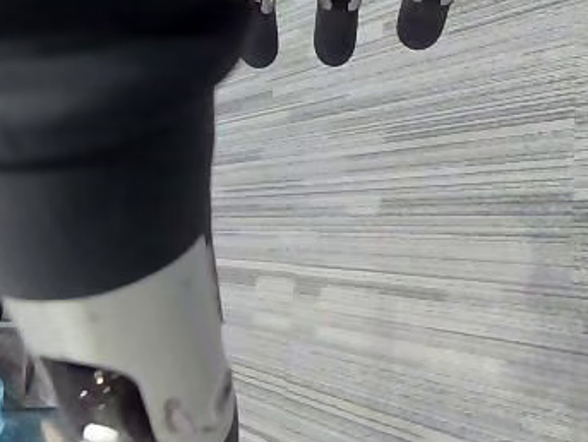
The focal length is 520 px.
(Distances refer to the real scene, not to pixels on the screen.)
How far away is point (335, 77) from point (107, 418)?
3.153ft

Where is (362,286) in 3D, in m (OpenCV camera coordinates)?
(0.109, 0.102, 0.841)

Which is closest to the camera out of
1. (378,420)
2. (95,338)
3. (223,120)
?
(95,338)

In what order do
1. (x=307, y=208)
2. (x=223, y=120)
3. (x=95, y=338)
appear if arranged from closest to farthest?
(x=95, y=338) → (x=307, y=208) → (x=223, y=120)

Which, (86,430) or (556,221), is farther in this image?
(556,221)

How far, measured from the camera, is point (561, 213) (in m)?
0.63

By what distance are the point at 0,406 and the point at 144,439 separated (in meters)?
1.43

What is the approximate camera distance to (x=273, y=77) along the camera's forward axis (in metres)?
1.12

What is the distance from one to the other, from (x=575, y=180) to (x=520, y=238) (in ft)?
0.31

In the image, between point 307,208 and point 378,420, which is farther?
point 307,208

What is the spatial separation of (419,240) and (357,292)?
0.14m

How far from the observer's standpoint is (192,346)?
65 mm

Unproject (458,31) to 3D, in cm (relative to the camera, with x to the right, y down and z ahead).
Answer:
(25.0, -29.1, 77.3)

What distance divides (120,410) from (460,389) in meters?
0.70

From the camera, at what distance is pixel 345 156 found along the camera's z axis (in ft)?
3.00

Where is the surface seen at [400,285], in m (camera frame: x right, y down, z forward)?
(0.159, 0.093, 0.789)

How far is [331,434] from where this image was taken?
2.758 feet

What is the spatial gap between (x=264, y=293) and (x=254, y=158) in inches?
11.72

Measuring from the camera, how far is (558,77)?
65.1cm

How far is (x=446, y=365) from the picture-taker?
2.338 feet

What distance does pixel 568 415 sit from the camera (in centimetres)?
59.5

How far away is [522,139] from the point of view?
677 millimetres

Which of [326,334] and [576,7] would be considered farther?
[326,334]
